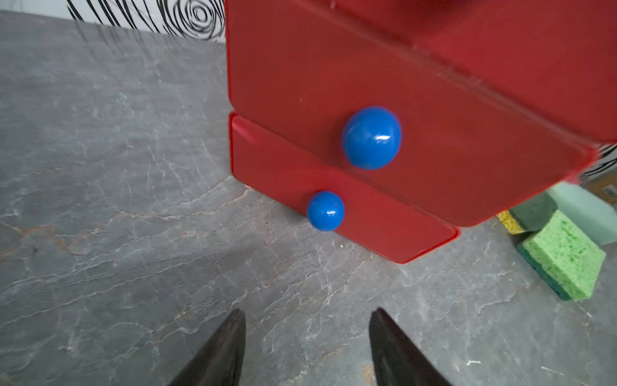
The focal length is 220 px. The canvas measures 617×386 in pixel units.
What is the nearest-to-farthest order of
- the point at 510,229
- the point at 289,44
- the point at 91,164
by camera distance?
1. the point at 289,44
2. the point at 91,164
3. the point at 510,229

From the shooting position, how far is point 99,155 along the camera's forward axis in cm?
19.1

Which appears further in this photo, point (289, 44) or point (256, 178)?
point (256, 178)

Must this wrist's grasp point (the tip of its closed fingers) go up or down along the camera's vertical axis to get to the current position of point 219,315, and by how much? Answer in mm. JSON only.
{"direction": "down", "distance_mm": 30}

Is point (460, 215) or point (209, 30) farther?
point (209, 30)

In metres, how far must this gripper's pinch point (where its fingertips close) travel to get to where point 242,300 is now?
0.086

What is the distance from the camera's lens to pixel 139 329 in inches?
5.46

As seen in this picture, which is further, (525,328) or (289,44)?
(525,328)

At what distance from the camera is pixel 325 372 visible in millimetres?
153

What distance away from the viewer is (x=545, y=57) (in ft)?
0.250

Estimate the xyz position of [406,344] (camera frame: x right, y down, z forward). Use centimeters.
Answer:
(3.3, 4.6, 7.1)

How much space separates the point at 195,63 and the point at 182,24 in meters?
0.111

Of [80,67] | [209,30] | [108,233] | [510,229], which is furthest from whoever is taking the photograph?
[209,30]

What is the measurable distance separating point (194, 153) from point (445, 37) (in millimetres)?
217

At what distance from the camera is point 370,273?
7.94 inches

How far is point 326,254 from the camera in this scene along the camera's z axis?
19.9 cm

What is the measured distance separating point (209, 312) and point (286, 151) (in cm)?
12.1

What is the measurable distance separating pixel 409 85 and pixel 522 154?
0.064m

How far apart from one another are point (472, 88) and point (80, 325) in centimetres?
24.3

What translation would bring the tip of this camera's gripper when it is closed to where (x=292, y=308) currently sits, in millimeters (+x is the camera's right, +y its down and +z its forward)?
(-11, 33, 74)

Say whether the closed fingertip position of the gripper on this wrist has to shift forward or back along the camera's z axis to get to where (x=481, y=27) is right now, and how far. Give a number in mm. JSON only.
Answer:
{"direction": "back", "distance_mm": 19}

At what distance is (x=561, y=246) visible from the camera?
0.881ft

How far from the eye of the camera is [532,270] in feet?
0.862

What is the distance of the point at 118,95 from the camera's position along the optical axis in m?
0.232

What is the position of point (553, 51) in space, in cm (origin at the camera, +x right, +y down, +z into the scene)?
(8.5, -4.6, 7.4)

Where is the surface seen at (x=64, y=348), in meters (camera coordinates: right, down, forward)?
(-0.141, 0.084, 0.125)

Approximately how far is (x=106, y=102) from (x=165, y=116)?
0.056 m
